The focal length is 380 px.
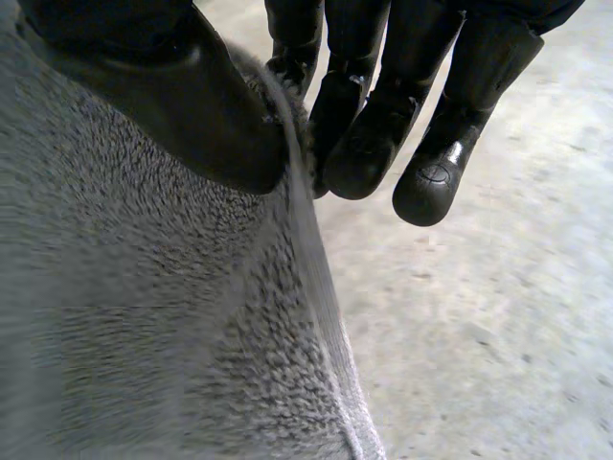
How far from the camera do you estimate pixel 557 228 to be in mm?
602

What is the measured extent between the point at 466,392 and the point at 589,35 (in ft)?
2.360

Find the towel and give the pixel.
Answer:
[154,317]

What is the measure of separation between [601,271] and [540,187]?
157 millimetres

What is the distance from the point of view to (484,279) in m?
0.581

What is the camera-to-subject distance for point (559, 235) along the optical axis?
1.963 feet

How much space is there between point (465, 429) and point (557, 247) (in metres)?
0.315

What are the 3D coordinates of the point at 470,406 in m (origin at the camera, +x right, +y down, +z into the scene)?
(0.234, 0.251, 0.522)

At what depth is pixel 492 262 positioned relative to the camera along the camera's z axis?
23.24 inches

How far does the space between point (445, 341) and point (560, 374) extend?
162 mm

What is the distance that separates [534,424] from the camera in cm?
51.0

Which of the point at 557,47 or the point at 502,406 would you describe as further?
the point at 557,47

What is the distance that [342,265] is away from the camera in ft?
1.983

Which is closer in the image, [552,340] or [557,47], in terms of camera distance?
[552,340]

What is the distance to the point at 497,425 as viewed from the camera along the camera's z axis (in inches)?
20.14

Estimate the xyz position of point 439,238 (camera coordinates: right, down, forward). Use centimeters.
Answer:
(22.0, 1.8, 61.0)

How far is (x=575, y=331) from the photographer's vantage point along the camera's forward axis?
21.58 inches
